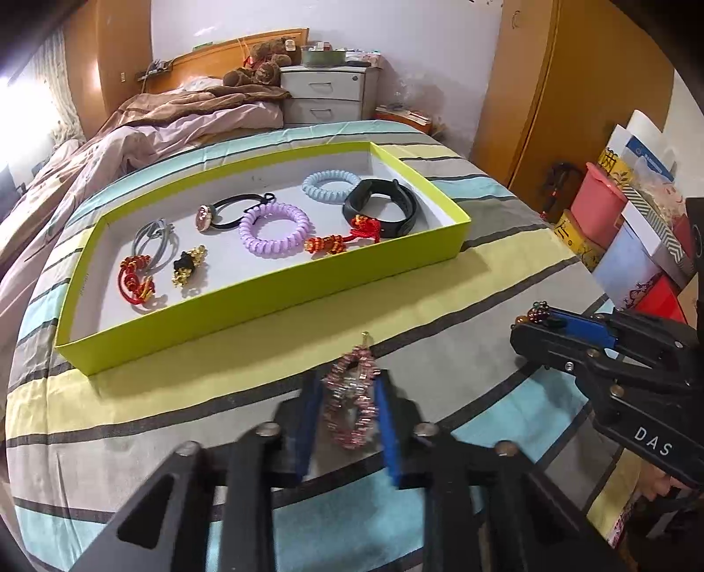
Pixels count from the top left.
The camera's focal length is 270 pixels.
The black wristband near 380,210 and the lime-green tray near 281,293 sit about 0.121 m from each other.
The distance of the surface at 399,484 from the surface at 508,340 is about 0.122 m.
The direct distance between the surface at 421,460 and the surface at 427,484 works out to 0.008 m.
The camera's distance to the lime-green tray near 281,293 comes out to 0.137 m.
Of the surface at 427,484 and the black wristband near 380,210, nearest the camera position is the surface at 427,484.
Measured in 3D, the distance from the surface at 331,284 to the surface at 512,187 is 0.944 m.
